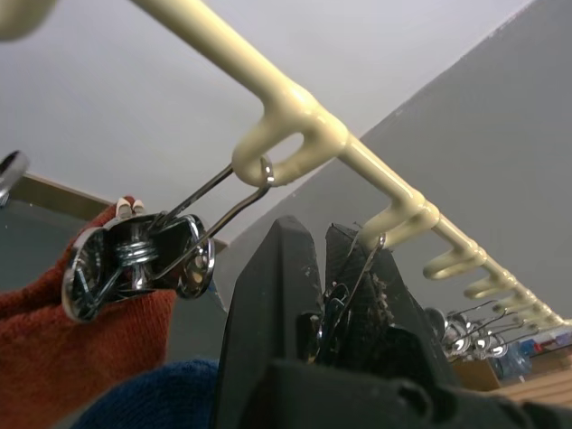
(1) Say the depth of point x=407, y=65. (in centimeters) A rough figure will do.
Solution: 82 cm
(2) Range to point x=416, y=84? (in centimeters) A rough figure will do.
Solution: 87 cm
(3) Point x=407, y=65 from point x=384, y=302, distance? (in centimeters) A rough figure will do.
Solution: 88 cm
(4) Point x=145, y=395 is less than 5 cm from camera, true? Write 1 for yes and 0 for no.
Solution: 0
(5) Depth estimate for point x=374, y=251, please. (in centimeters) A rough figure will do.
Solution: 8 cm
